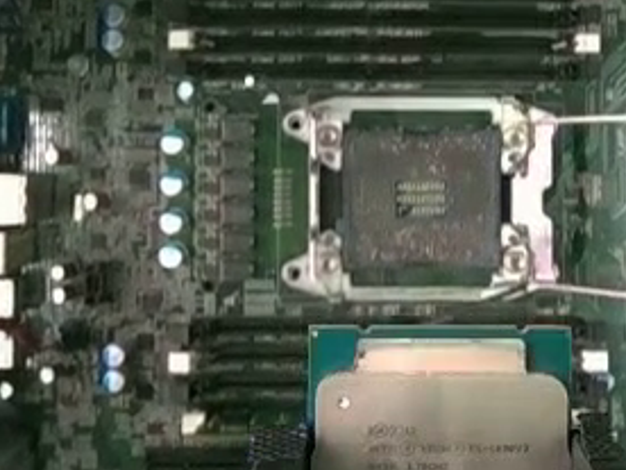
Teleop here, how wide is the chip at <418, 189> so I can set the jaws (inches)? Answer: Best guess: 2.3 inches.
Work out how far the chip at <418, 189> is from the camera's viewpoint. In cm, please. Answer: Around 33.8 centimeters.
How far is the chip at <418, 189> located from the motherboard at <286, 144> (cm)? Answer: Around 5.2 centimeters.
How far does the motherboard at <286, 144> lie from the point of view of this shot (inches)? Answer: Depth: 13.3 inches.
